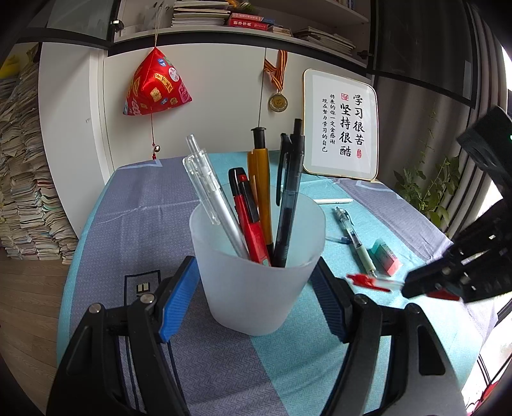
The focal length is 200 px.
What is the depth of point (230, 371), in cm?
10.4
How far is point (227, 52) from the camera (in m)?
0.455
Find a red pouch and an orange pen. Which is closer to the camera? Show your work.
Red pouch: pixel (157, 88), depth: about 35.2 cm
Orange pen: pixel (258, 168), depth: about 12.0 cm
Depths: 12.0 < 35.2
Answer: orange pen
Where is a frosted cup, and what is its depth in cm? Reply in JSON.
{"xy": [251, 298], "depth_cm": 9.2}
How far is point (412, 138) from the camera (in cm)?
59.3
